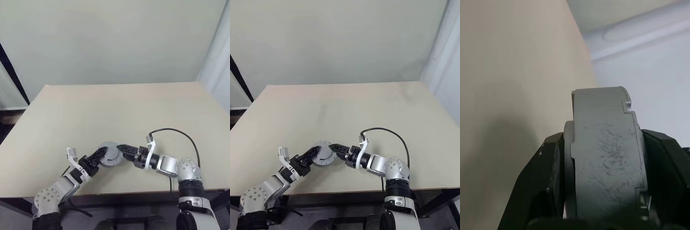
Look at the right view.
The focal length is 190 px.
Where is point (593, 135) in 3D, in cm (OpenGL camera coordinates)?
(0.8, -0.8, -7.9)

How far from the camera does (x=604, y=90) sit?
3.92 inches

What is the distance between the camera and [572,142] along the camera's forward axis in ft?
0.256

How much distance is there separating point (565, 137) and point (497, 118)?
86 millimetres

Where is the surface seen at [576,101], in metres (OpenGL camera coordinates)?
(0.001, 0.007, -0.094)

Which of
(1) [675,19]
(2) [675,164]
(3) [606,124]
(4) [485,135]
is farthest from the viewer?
(1) [675,19]

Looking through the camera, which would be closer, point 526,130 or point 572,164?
point 572,164

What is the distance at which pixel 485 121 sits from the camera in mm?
139

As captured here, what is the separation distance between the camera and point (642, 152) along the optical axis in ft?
0.245

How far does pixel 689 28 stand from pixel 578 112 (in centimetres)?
98.1

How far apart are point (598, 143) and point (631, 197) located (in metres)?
0.023

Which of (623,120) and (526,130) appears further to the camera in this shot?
(526,130)

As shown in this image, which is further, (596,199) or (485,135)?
(485,135)

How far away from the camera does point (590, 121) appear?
84 millimetres

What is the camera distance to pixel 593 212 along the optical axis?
2.59 inches

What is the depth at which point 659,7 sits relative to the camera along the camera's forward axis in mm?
881

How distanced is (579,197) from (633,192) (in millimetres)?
19

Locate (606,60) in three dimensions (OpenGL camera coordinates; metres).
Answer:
(0.158, 0.268, -0.922)

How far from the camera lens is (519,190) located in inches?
2.43

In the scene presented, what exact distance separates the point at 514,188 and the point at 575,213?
2.6cm

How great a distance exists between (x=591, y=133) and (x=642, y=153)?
0.073 ft

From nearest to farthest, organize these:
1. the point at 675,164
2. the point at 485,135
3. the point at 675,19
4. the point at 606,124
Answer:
the point at 675,164 → the point at 606,124 → the point at 485,135 → the point at 675,19

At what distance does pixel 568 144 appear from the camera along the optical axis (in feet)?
0.275
